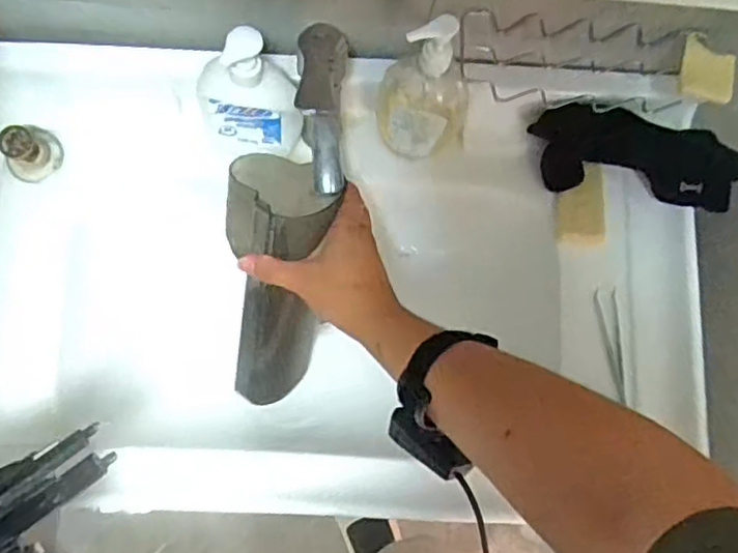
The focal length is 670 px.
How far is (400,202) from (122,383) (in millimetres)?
387

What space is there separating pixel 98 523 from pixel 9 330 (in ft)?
2.71

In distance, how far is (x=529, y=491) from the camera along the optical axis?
0.40 m

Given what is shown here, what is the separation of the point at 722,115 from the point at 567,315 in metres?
0.37

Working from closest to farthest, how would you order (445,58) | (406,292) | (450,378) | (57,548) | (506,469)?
(506,469) < (450,378) < (445,58) < (406,292) < (57,548)

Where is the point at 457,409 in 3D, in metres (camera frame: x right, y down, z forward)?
(0.061, 0.091, 0.464)

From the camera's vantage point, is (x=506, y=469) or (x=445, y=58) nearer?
(x=506, y=469)

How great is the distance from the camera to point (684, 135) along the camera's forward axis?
29.24 inches

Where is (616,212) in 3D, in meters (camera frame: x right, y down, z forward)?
(0.280, -0.072, 0.774)

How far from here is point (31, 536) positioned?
1330mm

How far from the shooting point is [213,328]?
793 mm

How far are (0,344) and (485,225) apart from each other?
55.2 cm

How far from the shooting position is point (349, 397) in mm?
782

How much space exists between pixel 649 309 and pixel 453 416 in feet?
1.22

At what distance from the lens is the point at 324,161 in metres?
0.63

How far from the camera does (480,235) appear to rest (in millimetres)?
792

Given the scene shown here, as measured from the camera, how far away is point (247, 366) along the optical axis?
70.7 centimetres

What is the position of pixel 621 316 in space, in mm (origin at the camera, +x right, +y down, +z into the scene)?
(277, 44, 750)

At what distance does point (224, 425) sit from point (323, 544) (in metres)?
0.73

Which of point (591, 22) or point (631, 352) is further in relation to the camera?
point (631, 352)

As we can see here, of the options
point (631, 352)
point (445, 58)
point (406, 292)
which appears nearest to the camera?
point (445, 58)

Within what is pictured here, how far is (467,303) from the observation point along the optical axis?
81.4cm

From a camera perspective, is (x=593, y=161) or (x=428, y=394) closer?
(x=428, y=394)
